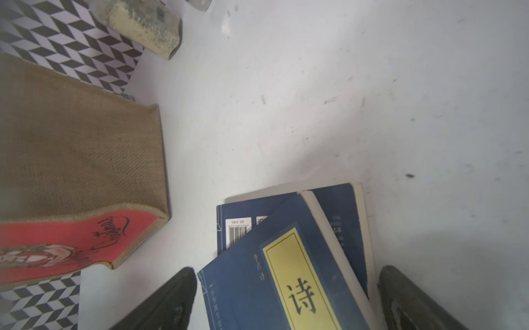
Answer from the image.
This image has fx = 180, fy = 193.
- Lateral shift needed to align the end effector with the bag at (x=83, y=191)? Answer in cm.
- 19.2 cm left
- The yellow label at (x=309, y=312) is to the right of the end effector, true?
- Yes
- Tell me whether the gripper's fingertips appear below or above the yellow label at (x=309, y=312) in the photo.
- Above
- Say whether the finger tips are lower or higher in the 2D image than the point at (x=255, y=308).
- Higher
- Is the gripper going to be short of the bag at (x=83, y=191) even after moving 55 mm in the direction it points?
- Yes
